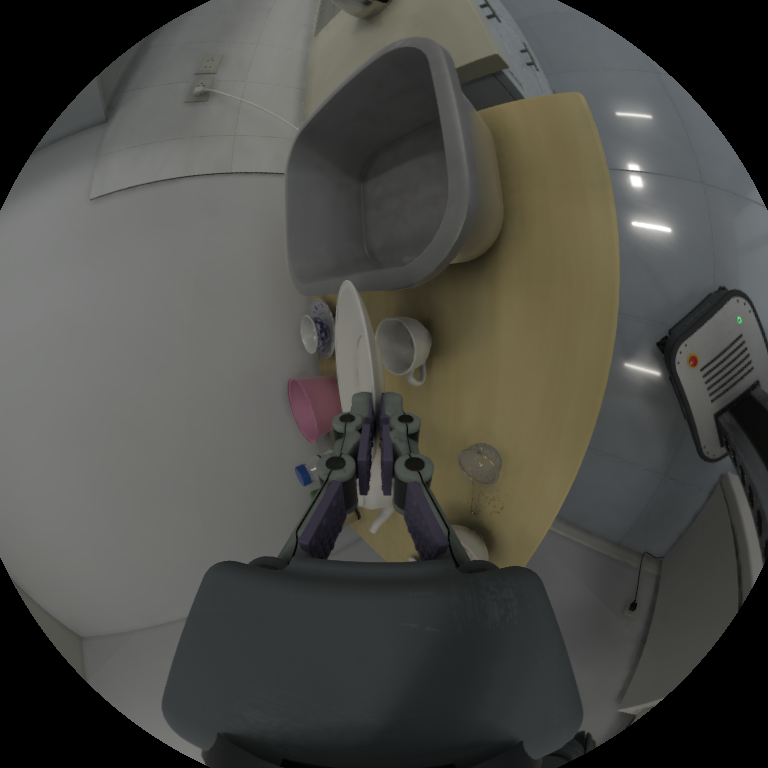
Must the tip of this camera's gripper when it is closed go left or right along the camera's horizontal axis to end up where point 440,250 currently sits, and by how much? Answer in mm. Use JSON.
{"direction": "right", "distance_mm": 46}

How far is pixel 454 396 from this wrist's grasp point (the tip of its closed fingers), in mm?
274

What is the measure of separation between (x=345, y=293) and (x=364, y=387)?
0.263 feet

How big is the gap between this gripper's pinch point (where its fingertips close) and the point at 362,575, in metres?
0.097

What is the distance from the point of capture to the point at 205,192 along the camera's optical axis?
39.6 centimetres

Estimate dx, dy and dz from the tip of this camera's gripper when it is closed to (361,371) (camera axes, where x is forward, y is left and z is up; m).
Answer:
(0.082, 0.016, 0.033)

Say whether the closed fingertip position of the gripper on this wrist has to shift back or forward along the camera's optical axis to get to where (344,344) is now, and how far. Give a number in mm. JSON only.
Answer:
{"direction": "forward", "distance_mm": 107}

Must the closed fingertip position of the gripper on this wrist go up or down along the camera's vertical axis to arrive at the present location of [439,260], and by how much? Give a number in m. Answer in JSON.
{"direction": "up", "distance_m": 0.114}

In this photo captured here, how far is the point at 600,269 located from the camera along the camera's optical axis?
0.176 meters

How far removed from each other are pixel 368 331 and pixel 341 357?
0.420 feet

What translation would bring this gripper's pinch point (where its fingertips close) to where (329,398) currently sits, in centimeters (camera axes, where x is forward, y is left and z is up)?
(47.1, 12.9, -1.4)

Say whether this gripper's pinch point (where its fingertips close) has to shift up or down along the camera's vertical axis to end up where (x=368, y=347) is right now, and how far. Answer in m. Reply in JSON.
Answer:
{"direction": "up", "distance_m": 0.041}

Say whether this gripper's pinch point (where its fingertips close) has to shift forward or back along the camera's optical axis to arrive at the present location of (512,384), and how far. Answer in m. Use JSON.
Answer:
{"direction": "forward", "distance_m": 0.165}

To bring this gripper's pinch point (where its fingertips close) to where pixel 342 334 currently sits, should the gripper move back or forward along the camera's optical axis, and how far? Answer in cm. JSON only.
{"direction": "forward", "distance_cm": 10.4}

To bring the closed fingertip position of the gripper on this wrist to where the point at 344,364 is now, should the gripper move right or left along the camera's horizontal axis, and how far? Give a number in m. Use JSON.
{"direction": "left", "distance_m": 0.036}

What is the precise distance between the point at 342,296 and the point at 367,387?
0.079m

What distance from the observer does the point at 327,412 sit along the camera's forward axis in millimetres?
600

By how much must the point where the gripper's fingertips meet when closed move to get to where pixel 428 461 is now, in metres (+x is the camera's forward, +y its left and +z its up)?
(-0.046, -0.021, -0.008)

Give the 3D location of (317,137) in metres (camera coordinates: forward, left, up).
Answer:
(0.274, 0.112, 0.417)

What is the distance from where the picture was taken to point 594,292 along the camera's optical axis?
190 mm
